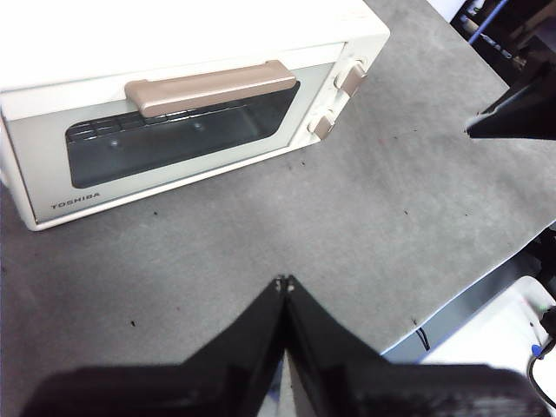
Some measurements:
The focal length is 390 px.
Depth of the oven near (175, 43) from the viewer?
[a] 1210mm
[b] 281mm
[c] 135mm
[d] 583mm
[b]

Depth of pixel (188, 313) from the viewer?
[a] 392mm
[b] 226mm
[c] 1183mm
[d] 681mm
[a]

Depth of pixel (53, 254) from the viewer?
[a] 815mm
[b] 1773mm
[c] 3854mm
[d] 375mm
[d]

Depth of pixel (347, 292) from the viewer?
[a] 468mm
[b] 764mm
[a]

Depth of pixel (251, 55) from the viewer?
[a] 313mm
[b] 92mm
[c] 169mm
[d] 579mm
[a]

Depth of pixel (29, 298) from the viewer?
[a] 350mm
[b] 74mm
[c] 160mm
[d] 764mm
[a]

